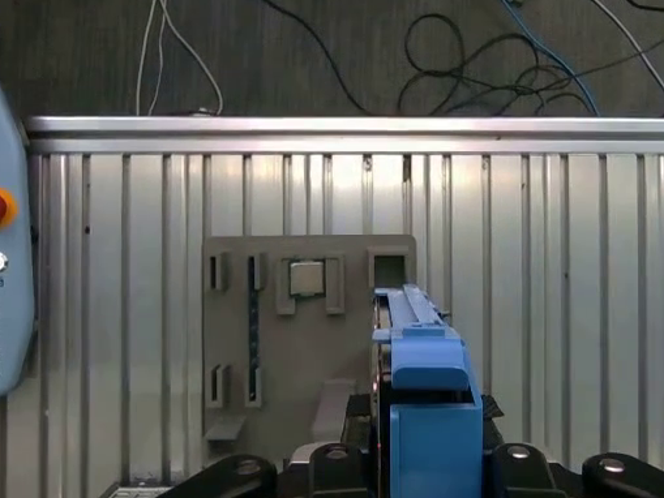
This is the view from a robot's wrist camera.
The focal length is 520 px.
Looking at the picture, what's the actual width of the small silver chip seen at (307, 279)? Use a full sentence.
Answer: The physical width of the small silver chip seen at (307, 279) comes out to 0.032 m.
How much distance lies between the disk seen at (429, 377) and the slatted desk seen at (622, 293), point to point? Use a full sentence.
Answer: The vector from the disk seen at (429, 377) to the slatted desk seen at (622, 293) has a length of 0.465 m.
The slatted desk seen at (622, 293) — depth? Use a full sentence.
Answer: From the lens, the slatted desk seen at (622, 293) is about 0.525 m away.
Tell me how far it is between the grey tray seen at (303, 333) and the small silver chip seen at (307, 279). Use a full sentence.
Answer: A straight line from the grey tray seen at (303, 333) to the small silver chip seen at (307, 279) would be 0.054 m long.
